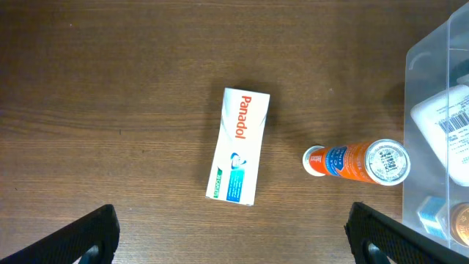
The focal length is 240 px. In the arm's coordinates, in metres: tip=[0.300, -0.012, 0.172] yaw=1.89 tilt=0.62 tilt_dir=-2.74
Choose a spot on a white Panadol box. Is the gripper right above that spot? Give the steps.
White Panadol box: at (235, 166)
Spot straight below the gripper: (243, 188)
Offset right in the image ~ -0.007 m
Offset up in the image ~ 0.023 m
Image right, in the arm's axes = (cos(yaw), sin(yaw)) = (cos(1.89), sin(1.89)) = (-0.314, 0.949)
Image up, in the arm's axes = (-sin(yaw), cos(yaw)) = (-0.949, -0.314)
Move = offset right * image right + offset up * image up = -0.007 * (-0.314, 0.949) + 0.023 * (-0.949, -0.314) = (-0.020, -0.014) m
Goal = tip + move = (0.300, -0.012) + (-0.020, -0.014) = (0.280, -0.026) m
Distance to move = sqrt((-0.020)**2 + (-0.014)**2) = 0.024 m
Lined up (within 0.02 m)? 0.024 >= 0.02, so no
